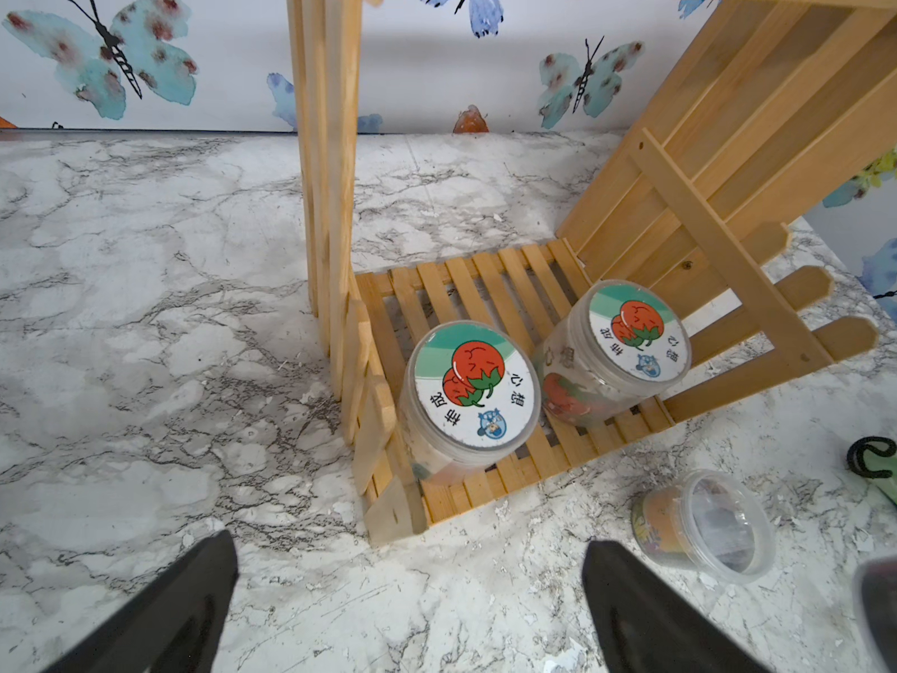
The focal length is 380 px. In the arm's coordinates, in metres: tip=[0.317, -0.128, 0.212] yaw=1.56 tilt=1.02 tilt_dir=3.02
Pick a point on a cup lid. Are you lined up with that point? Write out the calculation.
Cup lid: pixel (476, 388)
Going straight down, the gripper lands at: (355, 574)
Error right in the image ~ 0.057 m
Error up in the image ~ 0.088 m
Image right, in the arm's axes = (cos(yaw), sin(yaw)) = (cos(1.56), sin(1.56)) = (0.011, 1.000)
Image up, in the arm's axes = (-sin(yaw), cos(yaw)) = (-1.000, 0.011)
Move = error right * image right + error up * image up = 0.057 * (0.011, 1.000) + 0.088 * (-1.000, 0.011) = (-0.087, 0.058) m
Target = tip + move = (0.317, -0.128) + (-0.087, 0.058) = (0.230, -0.070) m
Distance to move = sqrt((-0.087)**2 + 0.058**2) = 0.105 m
Lined up (within 0.02 m)? 0.105 >= 0.02, so no
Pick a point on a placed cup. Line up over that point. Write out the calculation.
Placed cup: pixel (700, 524)
Going straight down, the gripper lands at: (355, 574)
Error right in the image ~ 0.234 m
Error up in the image ~ 0.028 m
Image right, in the arm's axes = (cos(yaw), sin(yaw)) = (cos(1.56), sin(1.56)) = (0.011, 1.000)
Image up, in the arm's axes = (-sin(yaw), cos(yaw)) = (-1.000, 0.011)
Move = error right * image right + error up * image up = 0.234 * (0.011, 1.000) + 0.028 * (-1.000, 0.011) = (-0.025, 0.234) m
Target = tip + move = (0.317, -0.128) + (-0.025, 0.234) = (0.292, 0.106) m
Distance to move = sqrt((-0.025)**2 + 0.234**2) = 0.235 m
Lined up already (within 0.02 m)? 0.235 >= 0.02, so no
